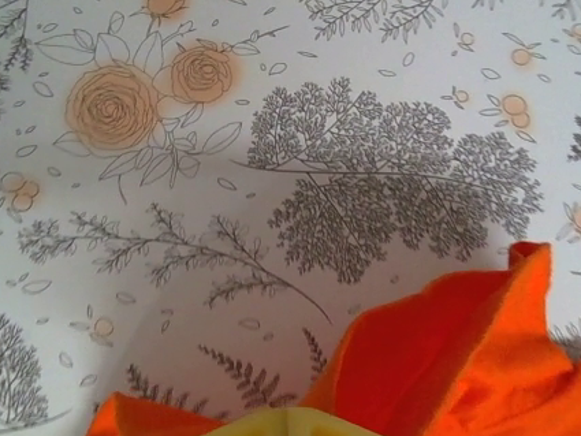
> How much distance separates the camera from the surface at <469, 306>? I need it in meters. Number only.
0.205
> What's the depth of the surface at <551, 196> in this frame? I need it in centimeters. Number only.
24.0
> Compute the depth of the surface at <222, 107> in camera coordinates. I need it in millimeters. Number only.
233
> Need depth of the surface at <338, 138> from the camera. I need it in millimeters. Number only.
236
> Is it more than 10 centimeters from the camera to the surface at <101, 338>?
yes
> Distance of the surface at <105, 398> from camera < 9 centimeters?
no
